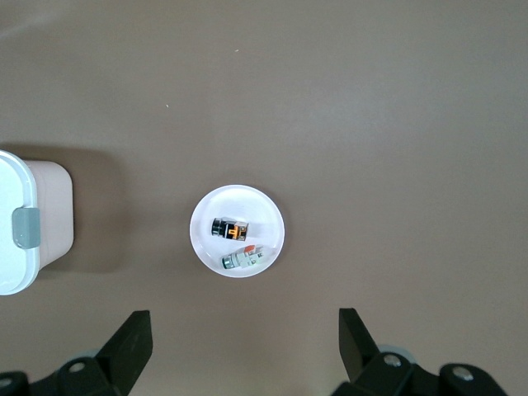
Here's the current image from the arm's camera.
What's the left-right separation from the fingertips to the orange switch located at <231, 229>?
Left: 5.0 cm.
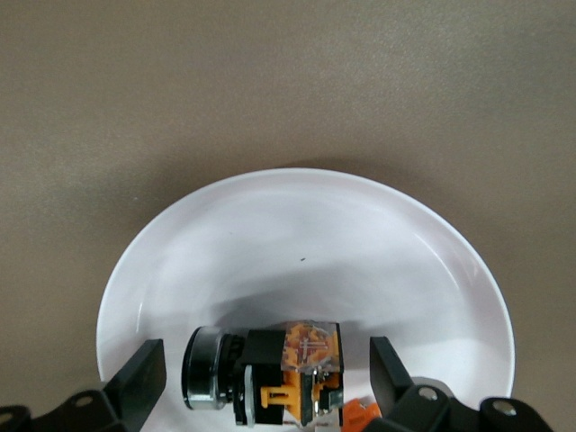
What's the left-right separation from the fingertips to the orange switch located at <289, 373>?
Right: 1.0 cm.
